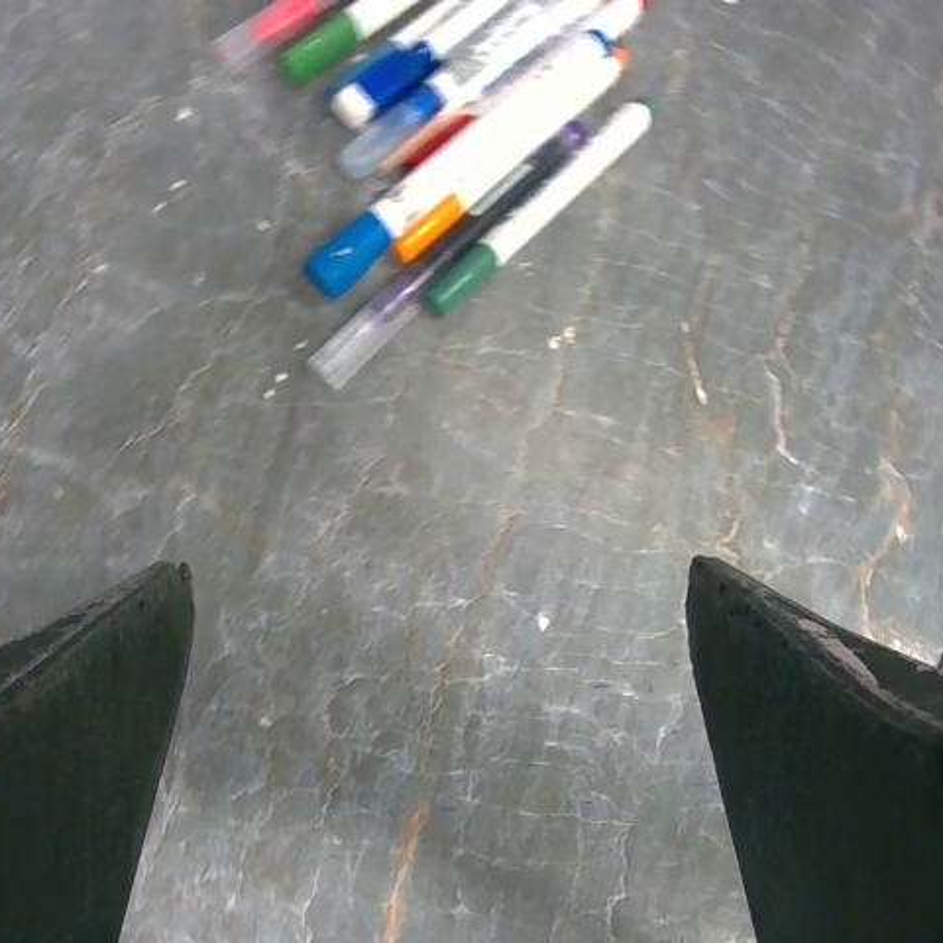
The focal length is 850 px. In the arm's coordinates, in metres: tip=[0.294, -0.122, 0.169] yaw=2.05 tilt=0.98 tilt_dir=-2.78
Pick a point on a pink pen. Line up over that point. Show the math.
Pink pen: pixel (234, 48)
Going straight down, the gripper lands at: (367, 563)
Gap right in the picture ≈ -0.049 m
Gap up in the picture ≈ 0.188 m
Picture right, in the arm's axes = (cos(yaw), sin(yaw)) = (cos(2.05), sin(2.05)) = (-0.461, 0.887)
Picture up, in the arm's axes = (-sin(yaw), cos(yaw)) = (-0.887, -0.461)
Move = gap right · picture right + gap up · picture up = -0.049 · (-0.461, 0.887) + 0.188 · (-0.887, -0.461) = (-0.144, -0.130) m
Target = tip + move = (0.294, -0.122) + (-0.144, -0.130) = (0.150, -0.252) m
Length of the move = √((-0.144)² + (-0.130)²) = 0.194 m
Already lined up (within 0.02 m)? 0.194 ≥ 0.02, so no
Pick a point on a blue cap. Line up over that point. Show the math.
Blue cap: pixel (350, 254)
Going straight down, the gripper lands at: (367, 563)
Gap right in the picture ≈ -0.007 m
Gap up in the picture ≈ 0.105 m
Picture right, in the arm's axes = (cos(yaw), sin(yaw)) = (cos(2.05), sin(2.05)) = (-0.461, 0.887)
Picture up, in the arm's axes = (-sin(yaw), cos(yaw)) = (-0.887, -0.461)
Move = gap right · picture right + gap up · picture up = -0.007 · (-0.461, 0.887) + 0.105 · (-0.887, -0.461) = (-0.090, -0.055) m
Target = tip + move = (0.294, -0.122) + (-0.090, -0.055) = (0.204, -0.177) m
Length of the move = √((-0.090)² + (-0.055)²) = 0.105 m
Already lined up (within 0.02 m)? 0.105 ≥ 0.02, so no
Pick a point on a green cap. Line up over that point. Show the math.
Green cap: pixel (466, 276)
Going straight down, the gripper lands at: (367, 563)
Gap right in the picture ≈ 0.035 m
Gap up in the picture ≈ 0.105 m
Picture right, in the arm's axes = (cos(yaw), sin(yaw)) = (cos(2.05), sin(2.05)) = (-0.461, 0.887)
Picture up, in the arm's axes = (-sin(yaw), cos(yaw)) = (-0.887, -0.461)
Move = gap right · picture right + gap up · picture up = 0.035 · (-0.461, 0.887) + 0.105 · (-0.887, -0.461) = (-0.109, -0.017) m
Target = tip + move = (0.294, -0.122) + (-0.109, -0.017) = (0.185, -0.139) m
Length of the move = √((-0.109)² + (-0.017)²) = 0.110 m
Already lined up (within 0.02 m)? 0.110 ≥ 0.02, so no
